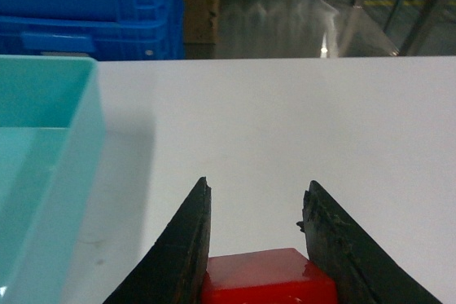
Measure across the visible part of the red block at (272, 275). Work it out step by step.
Physical span ≈ 3.1 cm
Opposite edges: (205, 275), (326, 275)
Span in the image = 326 − 205 = 121 px
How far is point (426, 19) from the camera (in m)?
0.935
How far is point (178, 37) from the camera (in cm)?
80.9
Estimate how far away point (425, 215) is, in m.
0.352
